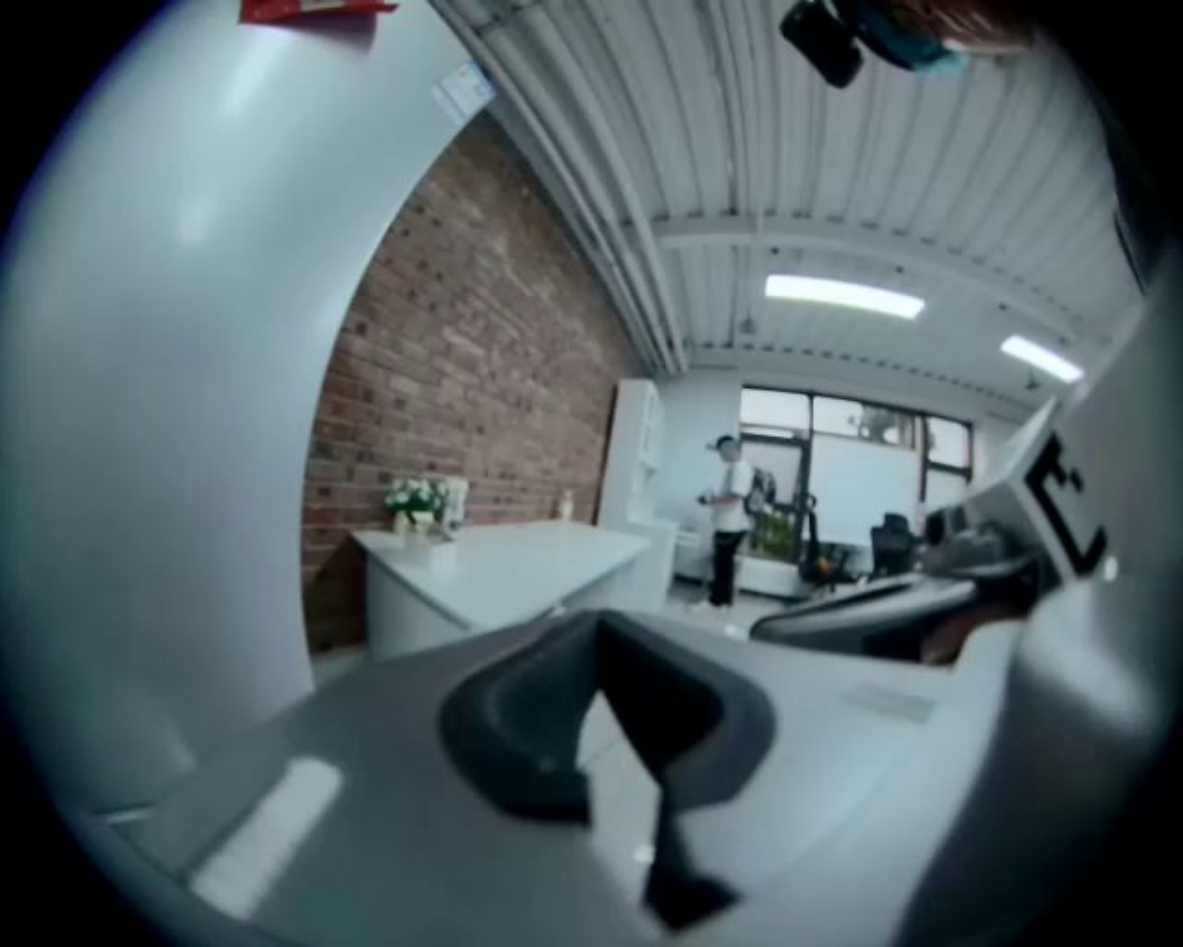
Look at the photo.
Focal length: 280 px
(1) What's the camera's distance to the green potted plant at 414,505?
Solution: 766 millimetres
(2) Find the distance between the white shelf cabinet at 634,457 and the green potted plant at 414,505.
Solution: 1633 millimetres
